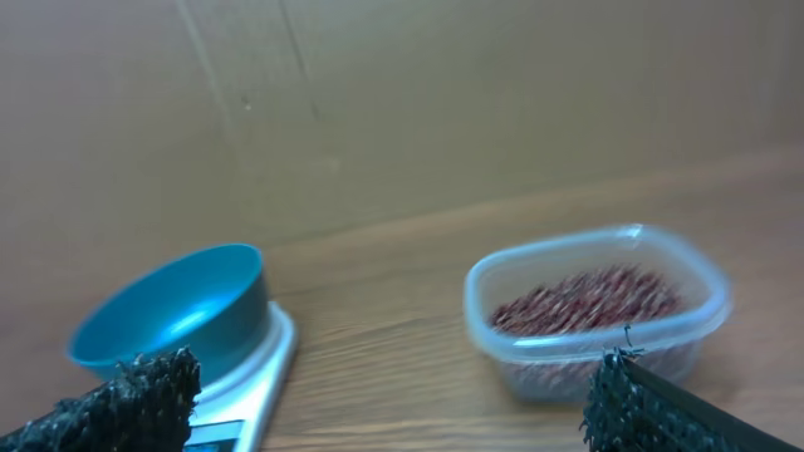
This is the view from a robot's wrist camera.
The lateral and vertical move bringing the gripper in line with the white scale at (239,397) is 0.13 metres to the left and 0.20 metres down.
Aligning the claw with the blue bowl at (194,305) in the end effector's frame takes 0.22 metres to the left and 0.19 metres down.
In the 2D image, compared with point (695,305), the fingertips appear lower.
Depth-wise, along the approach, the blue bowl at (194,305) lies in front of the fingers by 0.29 metres.
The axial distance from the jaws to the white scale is 0.18 metres.
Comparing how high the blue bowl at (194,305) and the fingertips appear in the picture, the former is higher.
